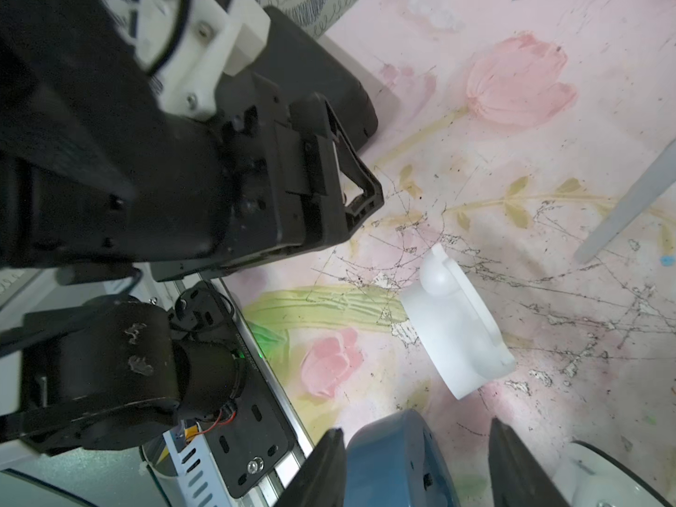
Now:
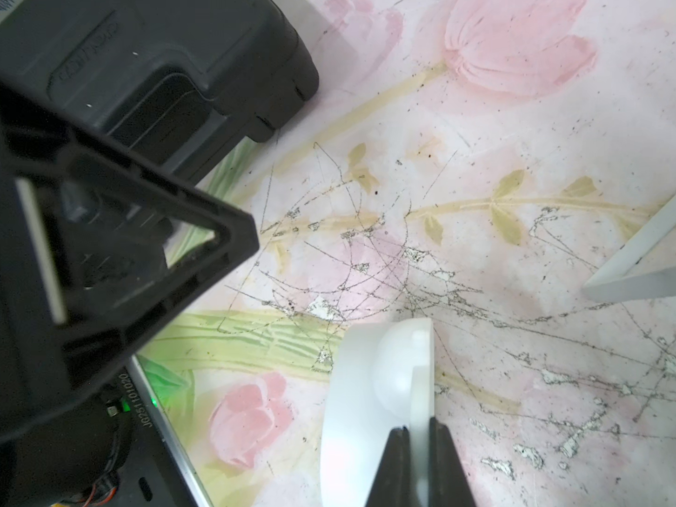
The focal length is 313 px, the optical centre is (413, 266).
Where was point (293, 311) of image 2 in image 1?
[361, 284]
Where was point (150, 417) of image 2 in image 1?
[256, 365]
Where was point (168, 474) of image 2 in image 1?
[272, 403]
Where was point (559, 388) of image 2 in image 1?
[561, 327]
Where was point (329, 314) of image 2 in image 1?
[388, 284]
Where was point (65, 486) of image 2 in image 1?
[205, 404]
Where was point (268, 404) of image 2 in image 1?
[344, 350]
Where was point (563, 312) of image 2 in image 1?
[561, 273]
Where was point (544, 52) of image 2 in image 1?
[538, 95]
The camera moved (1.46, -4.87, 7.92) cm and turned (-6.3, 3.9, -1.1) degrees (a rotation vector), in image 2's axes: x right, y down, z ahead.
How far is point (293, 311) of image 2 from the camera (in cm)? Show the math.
Same point in image 1: (361, 284)
Lens distortion: small
Without the rotation = (361, 284) rotated by (6.3, -3.9, 1.1) degrees = (339, 248)
Disparity in y = 248 - 311 = -63 px
Pixels from centre = 248 - 266 = -18 px
Depth = (focal length × move down - pixels from centre × move ahead) / disparity = (313 × (-4.87) - (-18) × 7.92) / (-63) = (-1524.31 - (-142.56)) / (-63) = -1381.75 / (-63) = 21.9 cm
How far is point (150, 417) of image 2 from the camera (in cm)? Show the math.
Same point in image 1: (256, 365)
Lens distortion: small, but non-square pixels can throw off triangulation
Depth by eye ≈ 22.9 cm
